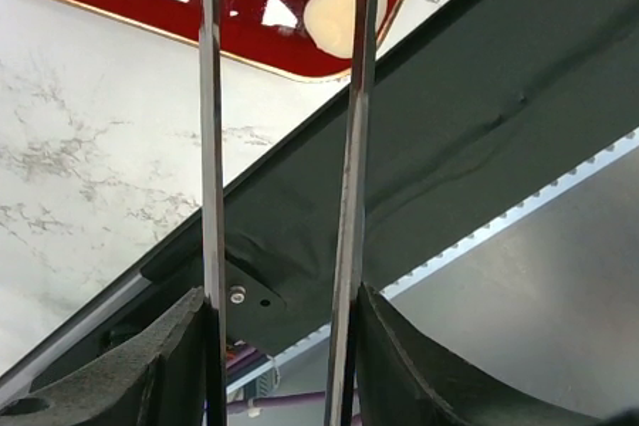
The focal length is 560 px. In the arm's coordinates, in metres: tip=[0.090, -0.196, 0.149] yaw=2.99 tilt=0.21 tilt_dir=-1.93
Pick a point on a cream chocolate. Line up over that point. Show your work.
Cream chocolate: at (344, 14)
Going straight down, the gripper lands at: (269, 76)
Error right in the image ≈ 0.031 m
Error up in the image ≈ 0.035 m
Image right, in the arm's axes = (cos(yaw), sin(yaw)) = (cos(2.99), sin(2.99)) = (-0.989, 0.151)
Image up, in the arm's axes = (-sin(yaw), cos(yaw)) = (-0.151, -0.989)
Move = error right × image right + error up × image up = 0.031 × (-0.989, 0.151) + 0.035 × (-0.151, -0.989) = (-0.036, -0.030) m
New position = tip + move = (0.090, -0.196) + (-0.036, -0.030) = (0.054, -0.226) m
Length of the move = √((-0.036)² + (-0.030)²) = 0.047 m
Already lined up (within 0.02 m)? 0.047 ≥ 0.02, so no
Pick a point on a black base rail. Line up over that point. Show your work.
Black base rail: at (506, 95)
Going straight down, the gripper lands at: (269, 76)
Error right in the image ≈ 0.115 m
Error up in the image ≈ -0.012 m
Image right, in the arm's axes = (cos(yaw), sin(yaw)) = (cos(2.99), sin(2.99)) = (-0.989, 0.151)
Image up, in the arm's axes = (-sin(yaw), cos(yaw)) = (-0.151, -0.989)
Move = error right × image right + error up × image up = 0.115 × (-0.989, 0.151) + (-0.012) × (-0.151, -0.989) = (-0.112, 0.029) m
New position = tip + move = (0.090, -0.196) + (-0.112, 0.029) = (-0.022, -0.167) m
Length of the move = √((-0.112)² + 0.029²) = 0.116 m
Already lined up (within 0.02 m)? 0.116 ≥ 0.02, so no
